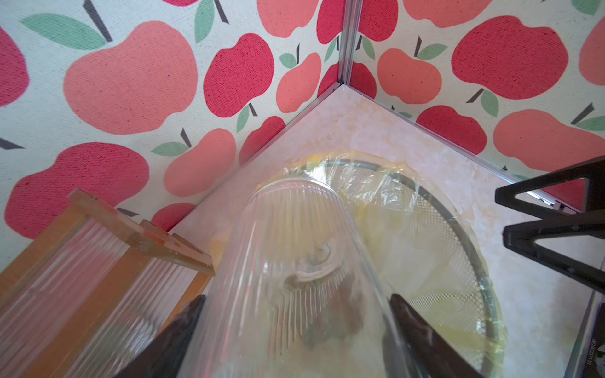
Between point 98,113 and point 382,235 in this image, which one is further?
point 98,113

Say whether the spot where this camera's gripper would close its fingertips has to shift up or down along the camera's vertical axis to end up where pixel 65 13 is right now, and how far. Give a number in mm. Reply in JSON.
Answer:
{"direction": "up", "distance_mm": 235}

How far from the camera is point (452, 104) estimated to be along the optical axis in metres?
0.562

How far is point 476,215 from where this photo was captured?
47.8cm

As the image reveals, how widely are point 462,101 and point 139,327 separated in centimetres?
85.3

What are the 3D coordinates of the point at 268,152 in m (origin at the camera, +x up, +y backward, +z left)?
(0.087, -0.593, 0.083)

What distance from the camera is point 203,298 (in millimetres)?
90

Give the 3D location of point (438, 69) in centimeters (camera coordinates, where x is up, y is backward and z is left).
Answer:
(27.4, -53.4, -35.4)

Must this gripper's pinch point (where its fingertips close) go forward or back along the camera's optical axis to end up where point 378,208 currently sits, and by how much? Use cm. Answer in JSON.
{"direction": "forward", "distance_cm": 14.4}

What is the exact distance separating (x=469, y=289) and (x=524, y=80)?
1.613 ft

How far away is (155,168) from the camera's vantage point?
1.362 feet

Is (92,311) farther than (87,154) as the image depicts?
No

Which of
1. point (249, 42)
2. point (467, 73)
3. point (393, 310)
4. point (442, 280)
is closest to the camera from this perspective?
point (393, 310)

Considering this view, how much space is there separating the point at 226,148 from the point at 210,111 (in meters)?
0.104

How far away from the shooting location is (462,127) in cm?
58.1

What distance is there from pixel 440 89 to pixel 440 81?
22 mm

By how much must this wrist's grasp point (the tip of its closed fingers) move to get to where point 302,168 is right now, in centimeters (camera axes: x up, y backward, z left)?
(6.7, -13.6, -0.4)

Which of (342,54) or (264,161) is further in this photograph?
(342,54)

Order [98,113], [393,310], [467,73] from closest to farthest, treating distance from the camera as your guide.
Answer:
[393,310] → [98,113] → [467,73]

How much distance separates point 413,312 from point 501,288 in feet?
1.647

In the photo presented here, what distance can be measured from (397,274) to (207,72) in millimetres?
444

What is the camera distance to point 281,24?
18.17 inches

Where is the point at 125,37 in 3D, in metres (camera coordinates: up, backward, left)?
(0.189, -0.289, 0.238)

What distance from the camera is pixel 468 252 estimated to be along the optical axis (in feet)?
0.636

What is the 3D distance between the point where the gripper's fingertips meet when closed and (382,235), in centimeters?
19.1

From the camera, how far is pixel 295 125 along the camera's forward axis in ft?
2.072

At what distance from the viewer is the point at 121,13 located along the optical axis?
0.900ft
